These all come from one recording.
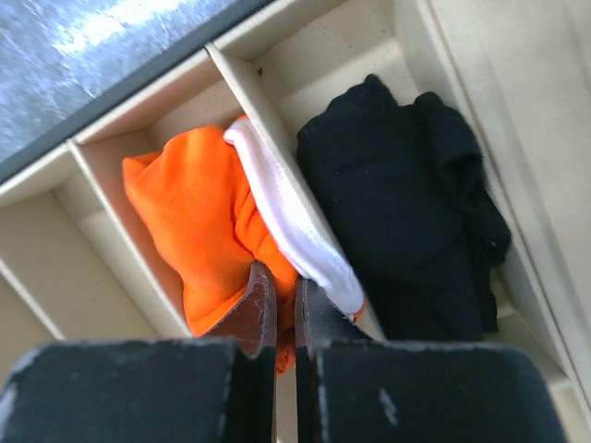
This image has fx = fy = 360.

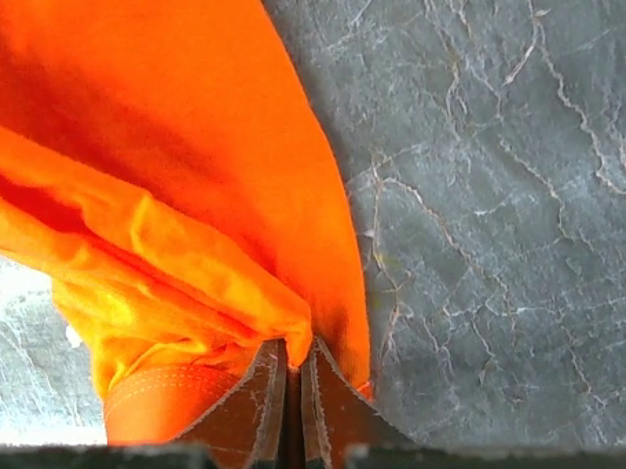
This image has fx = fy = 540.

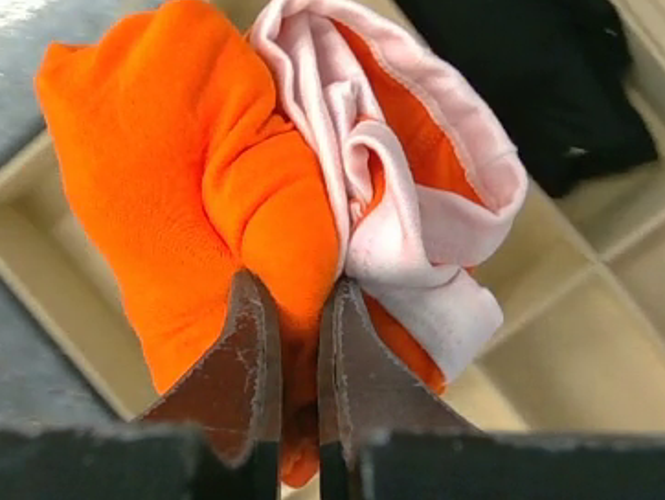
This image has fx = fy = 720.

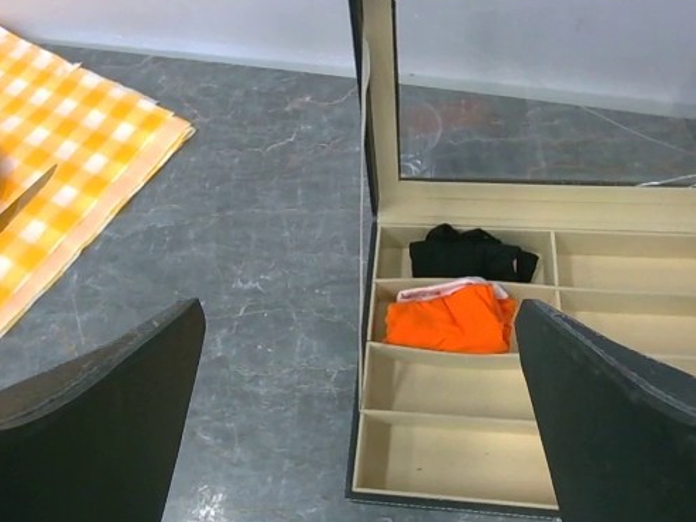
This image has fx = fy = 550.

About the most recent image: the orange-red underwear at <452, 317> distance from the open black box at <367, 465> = 13.9 cm
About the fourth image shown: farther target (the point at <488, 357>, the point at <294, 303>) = the point at <294, 303>
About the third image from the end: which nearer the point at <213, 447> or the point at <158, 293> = the point at <213, 447>
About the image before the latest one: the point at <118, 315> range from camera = 31.9 cm
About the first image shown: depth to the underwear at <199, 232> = 11.7 cm
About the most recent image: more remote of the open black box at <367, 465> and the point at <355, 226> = the point at <355, 226>
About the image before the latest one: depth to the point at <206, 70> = 14.4 cm
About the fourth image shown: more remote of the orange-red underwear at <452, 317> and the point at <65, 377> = the orange-red underwear at <452, 317>
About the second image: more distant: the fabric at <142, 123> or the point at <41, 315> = the point at <41, 315>
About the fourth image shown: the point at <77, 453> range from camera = 8.6 cm
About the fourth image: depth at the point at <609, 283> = 52.0 cm
